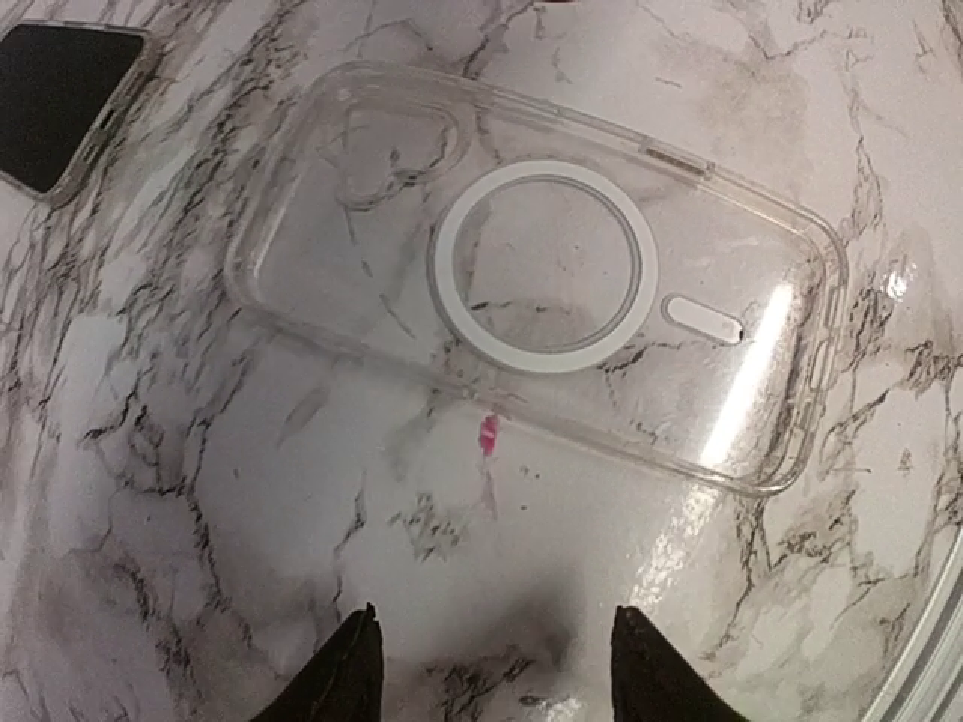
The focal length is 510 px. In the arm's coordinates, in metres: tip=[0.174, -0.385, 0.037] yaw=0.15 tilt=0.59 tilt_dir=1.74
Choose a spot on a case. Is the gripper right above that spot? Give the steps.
Case: at (536, 259)
Going straight down, the gripper lands at: (497, 606)
Gap right in the picture ≈ 0.012 m
Gap up in the picture ≈ 0.084 m
Picture right, in the arm's axes = (cos(yaw), sin(yaw)) = (cos(0.15), sin(0.15)) = (0.989, 0.149)
Picture up, in the arm's axes = (-sin(yaw), cos(yaw)) = (-0.149, 0.989)
Move = gap right * picture right + gap up * picture up = 0.012 * (0.989, 0.149) + 0.084 * (-0.149, 0.989) = (-0.001, 0.085) m
Target = tip + move = (0.174, -0.385) + (-0.001, 0.085) = (0.173, -0.300) m
Length of the move = sqrt((-0.001)^2 + 0.085^2) = 0.085 m
Lined up (within 0.02 m)? 0.085 >= 0.02, so no
